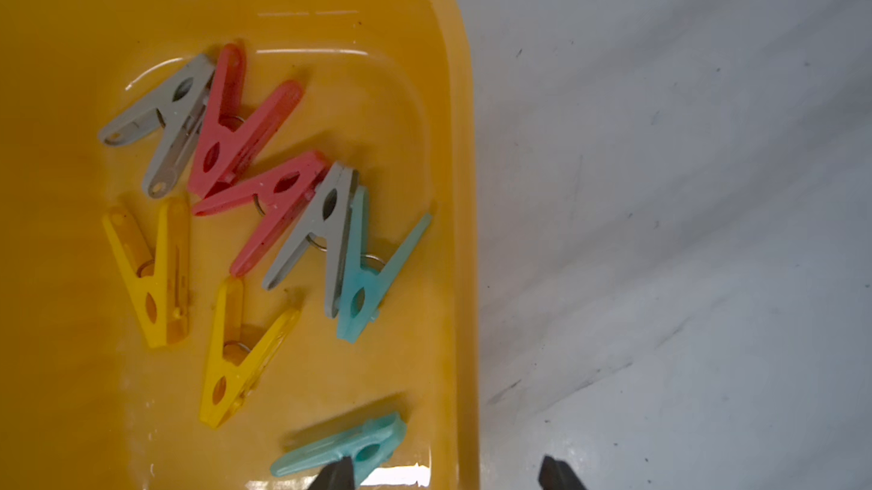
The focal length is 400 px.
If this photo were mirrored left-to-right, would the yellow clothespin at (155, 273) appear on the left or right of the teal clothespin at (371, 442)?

right

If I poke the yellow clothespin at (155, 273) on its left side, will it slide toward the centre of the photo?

yes

